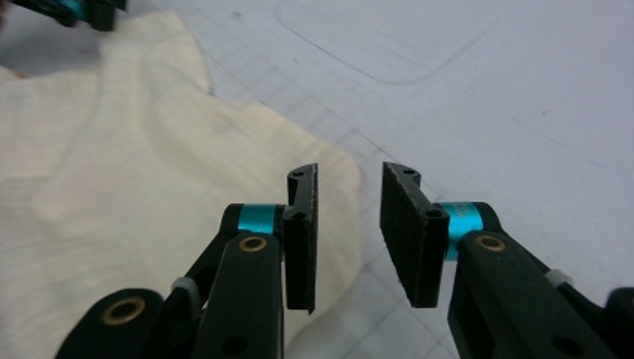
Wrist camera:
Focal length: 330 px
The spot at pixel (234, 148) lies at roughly 7.4 in from the camera.
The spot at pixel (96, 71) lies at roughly 10.1 in from the camera.
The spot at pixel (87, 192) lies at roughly 7.6 in from the camera.
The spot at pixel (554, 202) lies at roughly 5.5 in from the camera.
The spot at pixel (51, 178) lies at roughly 8.1 in from the camera.
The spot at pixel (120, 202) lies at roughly 7.3 in from the camera.
